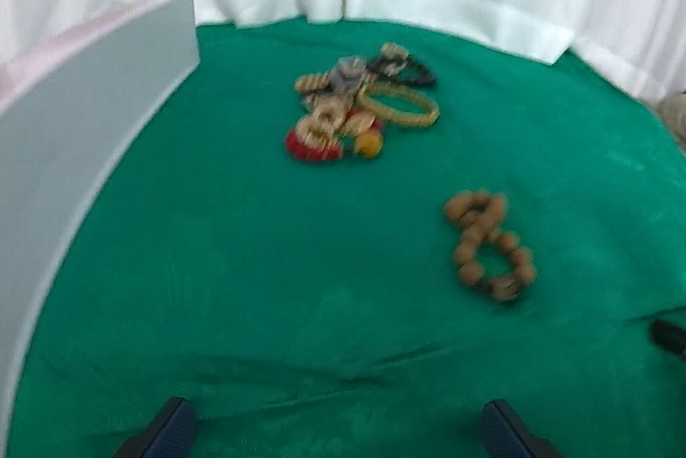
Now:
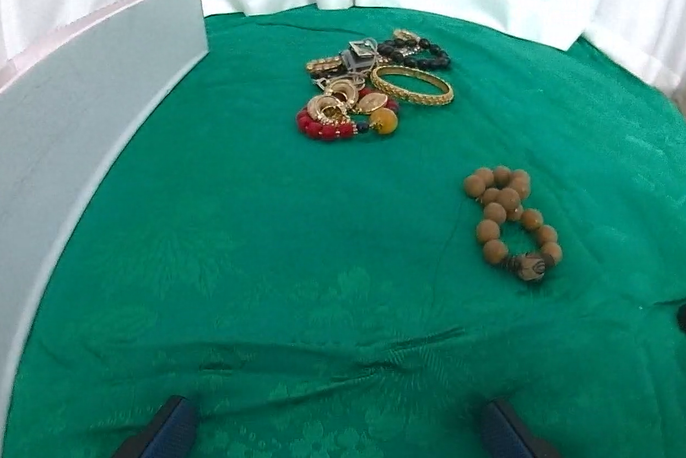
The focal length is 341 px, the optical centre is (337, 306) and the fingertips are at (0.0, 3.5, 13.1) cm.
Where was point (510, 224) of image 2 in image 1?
[486, 247]
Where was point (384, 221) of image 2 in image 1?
[367, 246]
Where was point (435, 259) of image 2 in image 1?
[414, 280]
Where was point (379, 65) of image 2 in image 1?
[366, 83]
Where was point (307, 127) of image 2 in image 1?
[295, 149]
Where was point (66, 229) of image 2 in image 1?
[64, 246]
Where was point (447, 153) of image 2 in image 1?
[429, 176]
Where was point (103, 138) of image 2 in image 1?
[98, 154]
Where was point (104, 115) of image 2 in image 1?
[98, 132]
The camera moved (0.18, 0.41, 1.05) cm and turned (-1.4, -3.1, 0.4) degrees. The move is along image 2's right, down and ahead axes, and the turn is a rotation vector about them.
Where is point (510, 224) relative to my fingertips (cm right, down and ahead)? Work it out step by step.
Match in image 1: (486, 247)
Lens distortion: too large to triangulate
Depth ~ 15.4 cm
Right of the camera ~ 8.9 cm
Down from the camera ~ -4.2 cm
From the fingertips = (right, down, depth) - fingertips = (8.9, -4.2, 15.4) - (0.0, 3.5, 13.1) = (8.9, -7.7, 2.3) cm
If I closed now, would that point be between the fingertips? no
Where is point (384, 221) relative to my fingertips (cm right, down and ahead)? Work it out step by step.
Match in image 1: (367, 246)
Lens distortion: too large to triangulate
Depth ~ 15.2 cm
Right of the camera ~ 2.2 cm
Down from the camera ~ -3.9 cm
From the fingertips = (right, down, depth) - fingertips = (2.2, -3.9, 15.2) - (0.0, 3.5, 13.1) = (2.2, -7.4, 2.1) cm
If I closed now, would that point be between the fingertips? no
